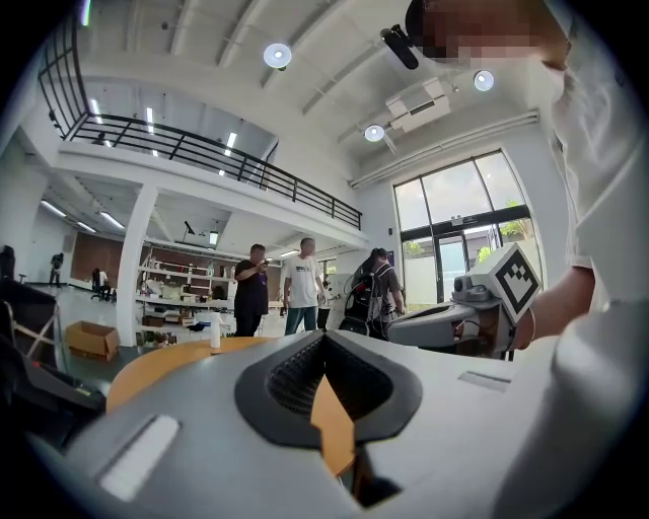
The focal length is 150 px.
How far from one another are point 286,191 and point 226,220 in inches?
62.80

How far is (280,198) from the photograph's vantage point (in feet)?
9.143

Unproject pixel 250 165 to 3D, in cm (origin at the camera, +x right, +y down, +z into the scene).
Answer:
(-145.4, -181.6, 258.4)

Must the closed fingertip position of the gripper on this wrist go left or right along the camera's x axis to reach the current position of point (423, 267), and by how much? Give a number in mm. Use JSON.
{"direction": "right", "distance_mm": 2654}

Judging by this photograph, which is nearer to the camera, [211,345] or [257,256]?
[211,345]

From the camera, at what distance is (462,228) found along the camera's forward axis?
306.1 centimetres

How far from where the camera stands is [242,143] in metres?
3.762

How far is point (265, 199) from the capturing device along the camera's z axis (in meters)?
2.571

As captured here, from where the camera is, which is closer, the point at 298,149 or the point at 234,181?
the point at 234,181

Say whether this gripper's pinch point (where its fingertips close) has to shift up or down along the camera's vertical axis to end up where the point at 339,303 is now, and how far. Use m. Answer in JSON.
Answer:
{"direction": "down", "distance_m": 1.395}

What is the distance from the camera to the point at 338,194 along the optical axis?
4584 millimetres

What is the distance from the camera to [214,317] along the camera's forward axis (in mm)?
706

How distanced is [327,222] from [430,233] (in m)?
2.816

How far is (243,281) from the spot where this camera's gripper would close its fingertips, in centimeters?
198.3

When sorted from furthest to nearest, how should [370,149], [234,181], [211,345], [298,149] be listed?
[370,149]
[298,149]
[234,181]
[211,345]

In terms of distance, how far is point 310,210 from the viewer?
3.267 meters

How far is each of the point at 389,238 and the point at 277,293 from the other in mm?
4780

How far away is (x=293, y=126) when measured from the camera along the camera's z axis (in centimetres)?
343.6

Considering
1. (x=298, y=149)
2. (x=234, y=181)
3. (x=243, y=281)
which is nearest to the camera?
(x=243, y=281)

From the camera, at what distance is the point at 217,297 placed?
565.5 cm

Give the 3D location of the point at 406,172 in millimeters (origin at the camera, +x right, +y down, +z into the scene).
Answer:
(2499, -2617, 4039)

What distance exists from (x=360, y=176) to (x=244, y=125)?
13.526ft

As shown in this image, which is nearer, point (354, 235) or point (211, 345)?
point (211, 345)

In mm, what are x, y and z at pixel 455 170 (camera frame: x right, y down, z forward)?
(3716, -2473, 3206)

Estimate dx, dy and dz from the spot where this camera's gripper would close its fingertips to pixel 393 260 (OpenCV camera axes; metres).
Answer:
(1.934, 0.012, 3.978)

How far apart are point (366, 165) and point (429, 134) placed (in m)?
2.323

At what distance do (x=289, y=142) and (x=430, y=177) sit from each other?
4177mm
